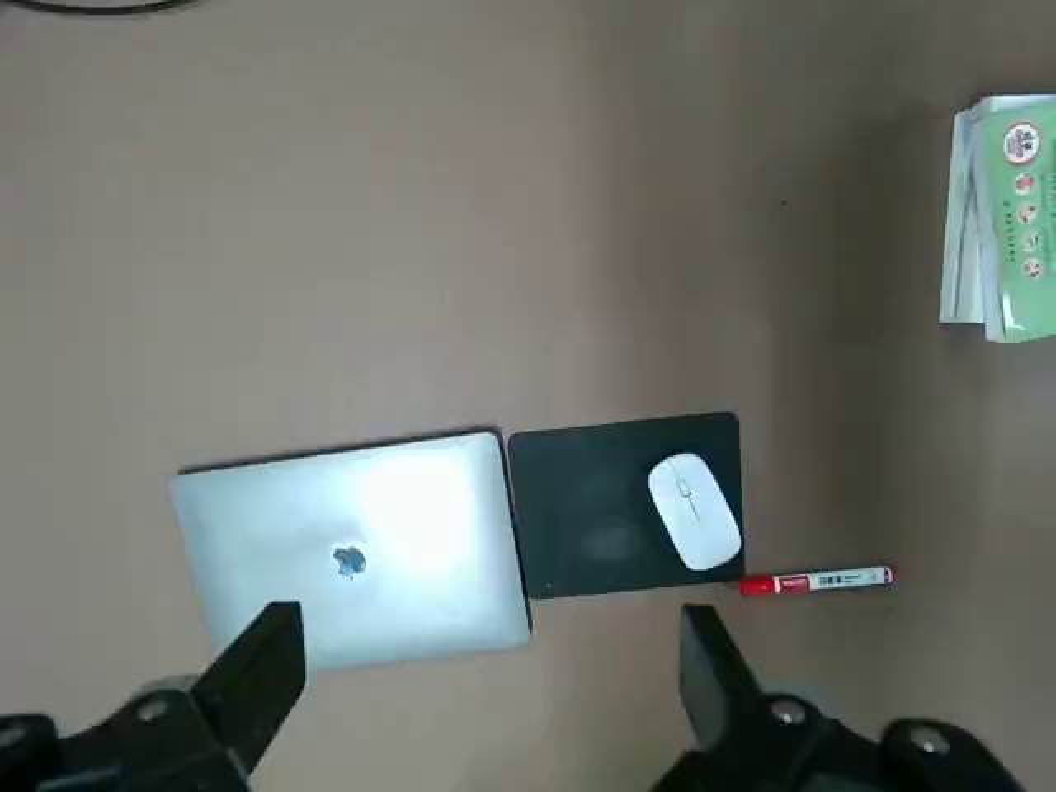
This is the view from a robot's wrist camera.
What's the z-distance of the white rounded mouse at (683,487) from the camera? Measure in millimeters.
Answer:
About 562 mm.
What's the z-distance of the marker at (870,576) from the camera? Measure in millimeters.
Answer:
About 591 mm.
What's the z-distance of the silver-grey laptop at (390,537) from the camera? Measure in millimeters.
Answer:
About 585 mm.
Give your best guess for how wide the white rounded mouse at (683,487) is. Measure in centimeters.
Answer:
Around 5.7 cm, I'd say.
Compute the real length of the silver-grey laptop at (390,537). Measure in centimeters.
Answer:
I'd guess 30.3 cm.
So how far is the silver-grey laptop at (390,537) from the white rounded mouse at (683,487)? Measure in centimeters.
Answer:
The distance is about 26.8 cm.
